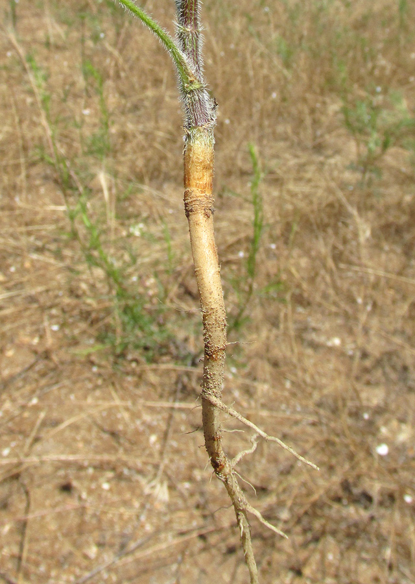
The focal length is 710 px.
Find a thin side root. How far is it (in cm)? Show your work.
Position in the image: (256, 428)
Edges: (203, 394), (318, 470)
Size in the image = sqrt((318 - 203)^2 + (470 - 394)^2) = 138 px
Real size ≈ 3.6 cm
Distance from the camera = focal length * real size / size in the image = 710 * 3.6 / 138 = 18.5 cm
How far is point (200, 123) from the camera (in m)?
0.170
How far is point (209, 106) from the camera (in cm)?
17.2
